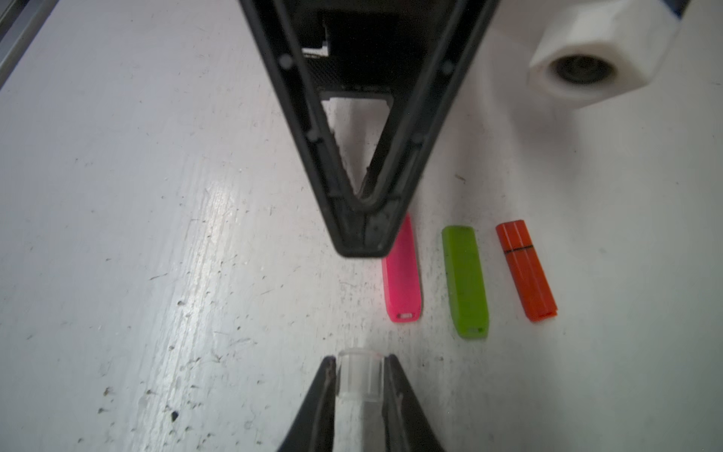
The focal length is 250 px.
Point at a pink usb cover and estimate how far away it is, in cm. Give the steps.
Position in the image: (403, 294)
Opposite edges: (382, 271), (417, 267)
Size in pixels = sqrt((417 - 382)^2 + (271 - 267)^2) = 35 px
Real size: about 2.0 cm
Depth = focal length * real size / size in pixels = 250 * 2.0 / 35 = 14.3 cm
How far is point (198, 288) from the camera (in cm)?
13.2
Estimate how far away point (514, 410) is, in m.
0.135
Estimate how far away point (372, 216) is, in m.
0.070
